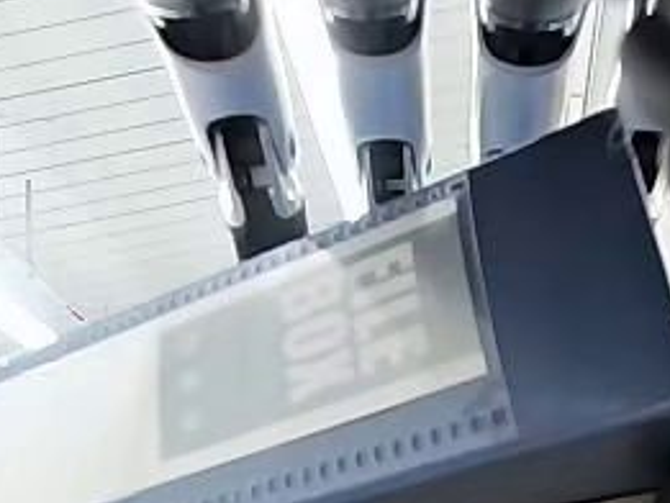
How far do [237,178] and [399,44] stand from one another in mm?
33

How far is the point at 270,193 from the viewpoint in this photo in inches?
5.57

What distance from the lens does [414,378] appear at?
0.332 feet

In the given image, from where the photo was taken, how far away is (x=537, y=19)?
0.424 ft

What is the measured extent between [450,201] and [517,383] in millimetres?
33

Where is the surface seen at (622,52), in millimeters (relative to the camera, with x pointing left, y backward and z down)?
(-22, -65, -15)

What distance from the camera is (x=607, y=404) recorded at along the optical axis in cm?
8.9

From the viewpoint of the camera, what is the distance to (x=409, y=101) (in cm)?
14.8

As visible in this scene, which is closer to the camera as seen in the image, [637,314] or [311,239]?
[637,314]

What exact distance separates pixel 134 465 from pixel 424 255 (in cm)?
4.9

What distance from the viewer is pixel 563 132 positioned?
0.116 metres

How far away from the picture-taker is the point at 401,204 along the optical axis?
4.83 inches

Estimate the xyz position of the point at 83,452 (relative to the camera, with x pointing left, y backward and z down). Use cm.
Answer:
(3.5, -11.7, 2.8)

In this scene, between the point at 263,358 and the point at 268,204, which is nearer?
the point at 263,358

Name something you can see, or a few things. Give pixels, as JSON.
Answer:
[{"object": "folder", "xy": [132, 465]}]

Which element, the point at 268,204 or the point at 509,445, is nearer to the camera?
the point at 509,445

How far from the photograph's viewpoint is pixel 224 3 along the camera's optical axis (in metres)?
0.123
